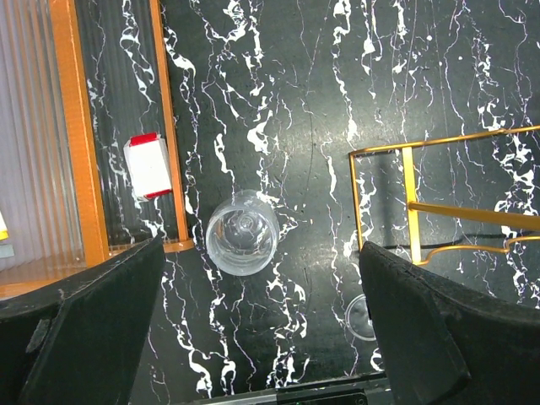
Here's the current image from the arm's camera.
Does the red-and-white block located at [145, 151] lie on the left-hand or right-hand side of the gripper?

Should be left.

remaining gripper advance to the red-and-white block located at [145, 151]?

Still 0.241m.

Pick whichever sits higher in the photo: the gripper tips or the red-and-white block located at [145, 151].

In the photo, the red-and-white block located at [145, 151] appears higher than the gripper tips.

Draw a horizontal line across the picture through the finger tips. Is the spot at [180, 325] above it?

No.

